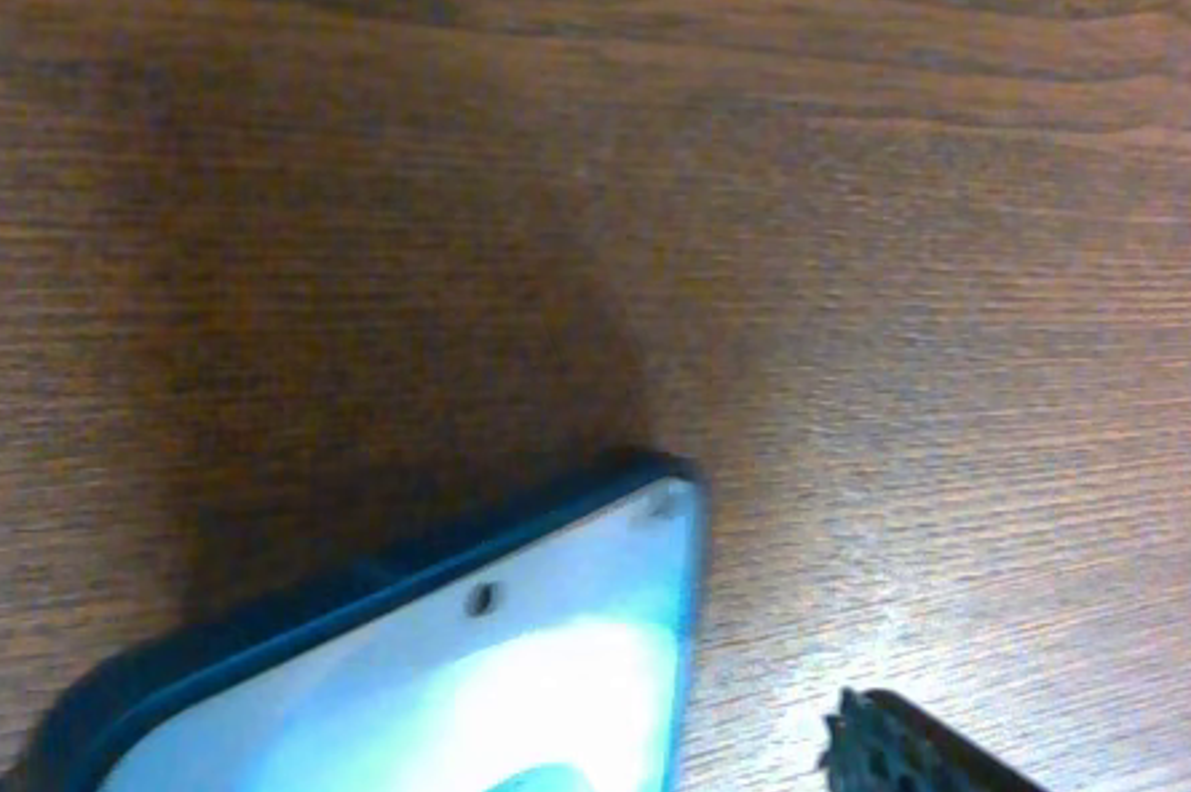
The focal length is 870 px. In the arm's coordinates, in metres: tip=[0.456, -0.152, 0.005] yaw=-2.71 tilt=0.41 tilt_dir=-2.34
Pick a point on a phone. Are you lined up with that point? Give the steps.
Phone: pixel (394, 739)
Spot straight below the gripper: (530, 723)
Error right in the image ~ -0.016 m
Error up in the image ~ 0.004 m
Image right, in the arm's axes = (cos(yaw), sin(yaw)) = (cos(-2.71), sin(-2.71)) = (-0.908, -0.418)
Image up, in the arm's axes = (-sin(yaw), cos(yaw)) = (0.418, -0.908)
Move = error right * image right + error up * image up = -0.016 * (-0.908, -0.418) + 0.004 * (0.418, -0.908) = (0.016, 0.003) m
Target = tip + move = (0.456, -0.152) + (0.016, 0.003) = (0.472, -0.149) m
Distance to move = sqrt(0.016**2 + 0.003**2) = 0.016 m
Lined up (within 0.02 m)? 0.016 < 0.02, so yes
